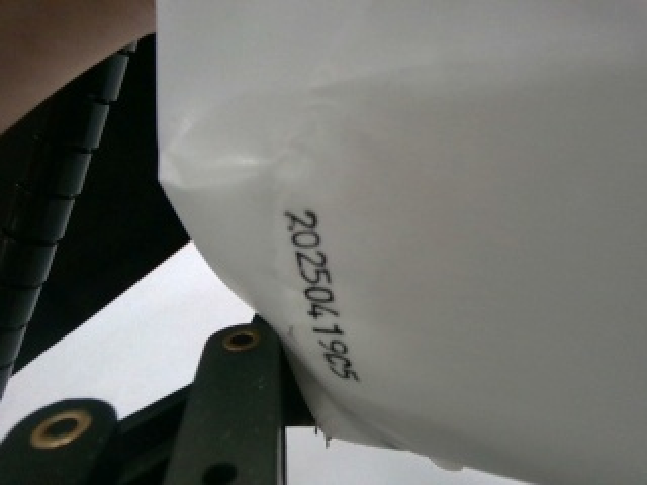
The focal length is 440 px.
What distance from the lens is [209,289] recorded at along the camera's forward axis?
0.371m

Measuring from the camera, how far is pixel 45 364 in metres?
0.376

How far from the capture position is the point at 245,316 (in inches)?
12.69

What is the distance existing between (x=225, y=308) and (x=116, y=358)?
89 mm

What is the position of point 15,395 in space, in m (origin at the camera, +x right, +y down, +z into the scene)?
(-0.235, 0.117, 0.357)

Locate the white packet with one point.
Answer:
(500, 221)

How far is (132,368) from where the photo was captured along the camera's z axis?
1.060 feet

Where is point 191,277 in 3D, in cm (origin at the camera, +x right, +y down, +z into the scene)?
(-11.5, 3.1, 40.0)

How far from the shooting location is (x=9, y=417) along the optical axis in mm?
337

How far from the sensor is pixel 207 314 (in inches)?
13.48

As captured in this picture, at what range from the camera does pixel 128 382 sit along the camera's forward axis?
1.025 feet

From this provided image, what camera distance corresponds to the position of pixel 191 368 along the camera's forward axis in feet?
0.981
